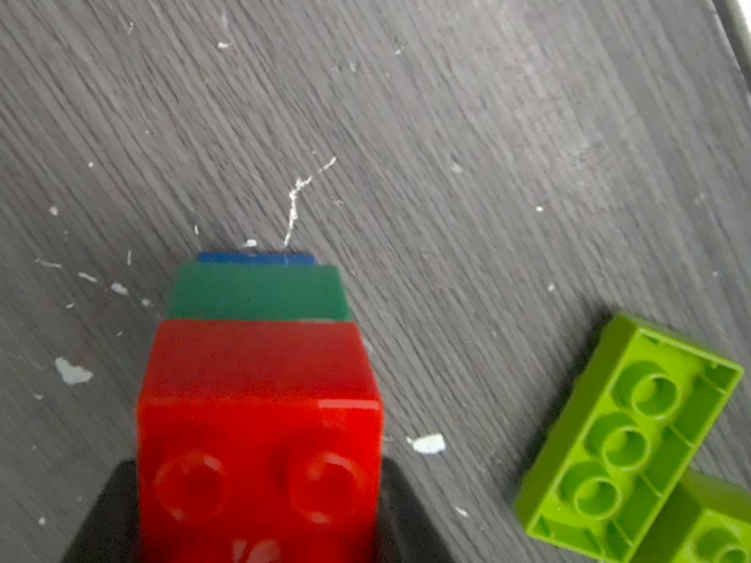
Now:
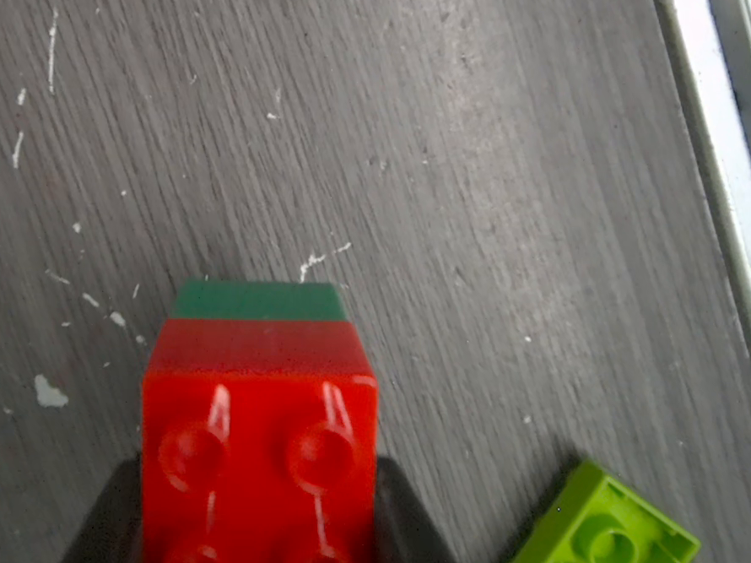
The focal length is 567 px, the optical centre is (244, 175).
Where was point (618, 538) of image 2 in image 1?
[659, 382]
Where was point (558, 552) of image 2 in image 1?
[600, 405]
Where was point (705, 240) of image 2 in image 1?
[720, 59]
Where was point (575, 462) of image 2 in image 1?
[607, 317]
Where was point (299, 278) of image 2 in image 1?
[290, 207]
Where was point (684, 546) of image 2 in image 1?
[728, 375]
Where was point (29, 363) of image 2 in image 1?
[45, 349]
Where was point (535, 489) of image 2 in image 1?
[569, 351]
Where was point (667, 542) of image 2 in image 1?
[710, 374]
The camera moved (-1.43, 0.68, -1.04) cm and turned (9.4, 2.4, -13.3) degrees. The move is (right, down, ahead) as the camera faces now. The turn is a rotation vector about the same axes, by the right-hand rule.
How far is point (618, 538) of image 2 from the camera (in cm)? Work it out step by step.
Same point in image 1: (659, 382)
Lens distortion: small, but non-square pixels can throw off triangulation
Depth ≈ 15.6 cm
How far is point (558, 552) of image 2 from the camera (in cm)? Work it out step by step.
Same point in image 1: (600, 405)
Lens distortion: small, but non-square pixels can throw off triangulation
Depth ≈ 15.2 cm
